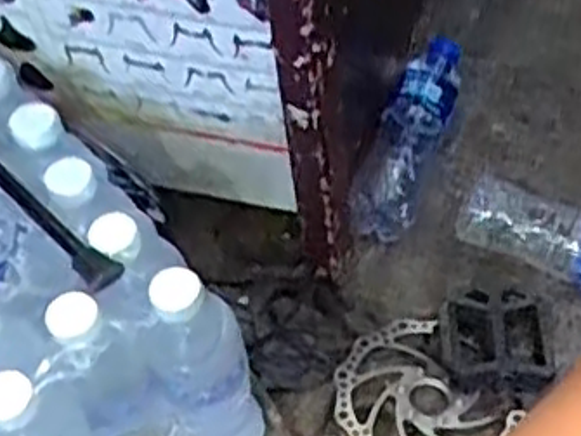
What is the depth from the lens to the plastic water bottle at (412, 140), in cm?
93.2
